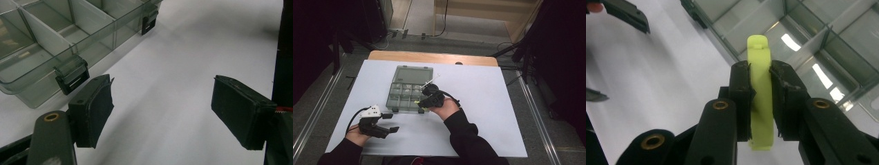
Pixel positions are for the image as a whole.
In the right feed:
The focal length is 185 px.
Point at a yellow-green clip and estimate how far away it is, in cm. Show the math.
Position in the image: (761, 70)
Edges: (758, 35), (761, 149)
Size in pixels = √((761 − 758)² + (149 − 35)²) = 114 px
Physical size ≈ 6.1 cm
Distance = focal length × physical size / size in pixels = 185 × 6.1 / 114 = 9.9 cm
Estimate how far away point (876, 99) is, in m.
0.150
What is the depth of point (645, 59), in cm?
21.8
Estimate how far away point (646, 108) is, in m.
0.203
